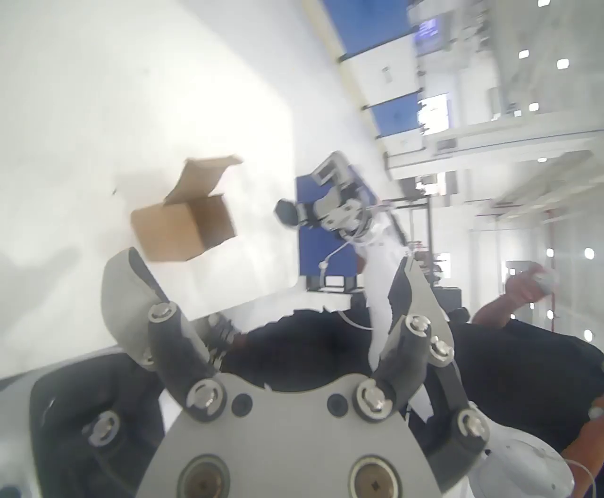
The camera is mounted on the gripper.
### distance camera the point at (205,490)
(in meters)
0.043

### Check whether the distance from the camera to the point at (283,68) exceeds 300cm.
No

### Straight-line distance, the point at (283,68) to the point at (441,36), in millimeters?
4733

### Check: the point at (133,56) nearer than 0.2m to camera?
No

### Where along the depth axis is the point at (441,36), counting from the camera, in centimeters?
429.9

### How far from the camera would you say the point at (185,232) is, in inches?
12.1

